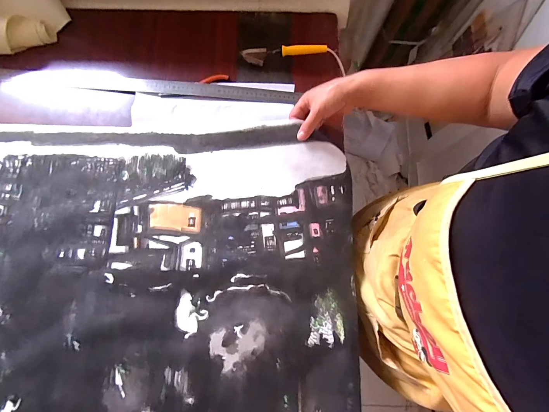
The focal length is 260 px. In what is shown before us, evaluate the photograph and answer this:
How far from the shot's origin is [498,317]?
19.1 cm

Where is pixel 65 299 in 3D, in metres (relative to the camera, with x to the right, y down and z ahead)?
(-0.381, 0.170, 0.477)

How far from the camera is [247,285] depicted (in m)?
0.482

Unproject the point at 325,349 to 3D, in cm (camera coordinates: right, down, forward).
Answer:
(8.7, 24.4, 44.6)

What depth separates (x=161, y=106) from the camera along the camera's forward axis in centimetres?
56.0

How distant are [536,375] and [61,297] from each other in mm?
640

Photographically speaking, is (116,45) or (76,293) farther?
(116,45)

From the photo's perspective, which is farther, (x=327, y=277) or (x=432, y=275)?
(x=327, y=277)

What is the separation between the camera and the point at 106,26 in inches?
24.88

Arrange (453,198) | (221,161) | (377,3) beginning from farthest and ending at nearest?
(377,3) → (221,161) → (453,198)

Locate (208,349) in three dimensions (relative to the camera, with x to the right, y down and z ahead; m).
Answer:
(-0.115, 0.251, 0.458)

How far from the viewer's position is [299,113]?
484 millimetres

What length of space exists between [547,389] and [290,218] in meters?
0.381

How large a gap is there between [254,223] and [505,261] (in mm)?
382

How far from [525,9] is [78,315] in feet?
4.093

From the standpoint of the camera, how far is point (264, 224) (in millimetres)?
508

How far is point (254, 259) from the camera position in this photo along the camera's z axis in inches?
19.30

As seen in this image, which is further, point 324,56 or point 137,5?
point 137,5

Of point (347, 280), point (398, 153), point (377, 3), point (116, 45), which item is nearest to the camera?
point (347, 280)

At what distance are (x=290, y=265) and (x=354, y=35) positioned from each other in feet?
3.958

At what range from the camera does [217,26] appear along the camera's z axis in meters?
0.655

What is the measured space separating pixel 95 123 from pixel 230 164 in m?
0.305

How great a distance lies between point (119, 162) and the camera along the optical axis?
0.537 metres
